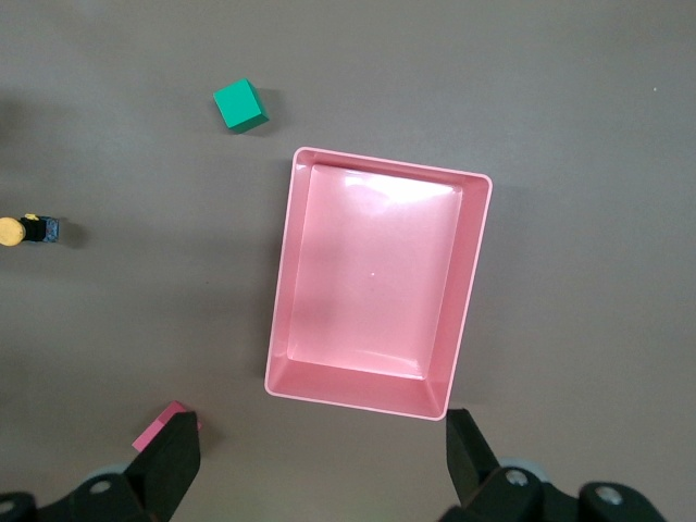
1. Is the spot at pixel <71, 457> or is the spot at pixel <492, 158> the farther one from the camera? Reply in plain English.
Between the spot at pixel <71, 457> and the spot at pixel <492, 158>, the greater distance from the camera belongs to the spot at pixel <71, 457>.
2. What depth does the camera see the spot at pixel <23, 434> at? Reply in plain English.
The depth of the spot at pixel <23, 434> is 684 mm.
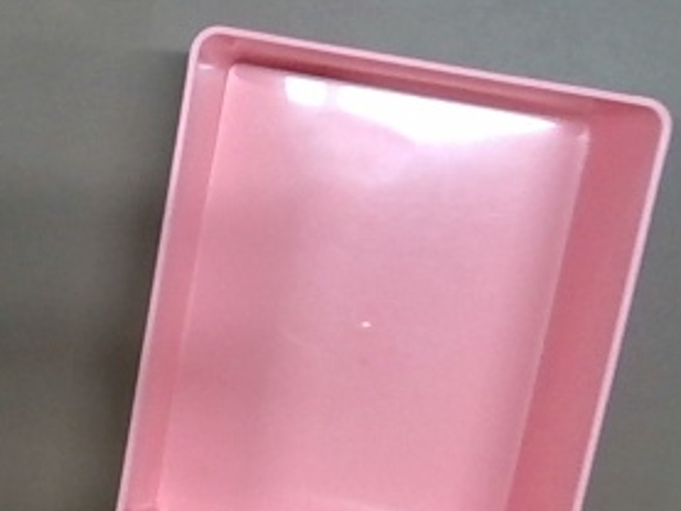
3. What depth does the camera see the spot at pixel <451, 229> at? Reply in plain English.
The depth of the spot at pixel <451, 229> is 590 mm.
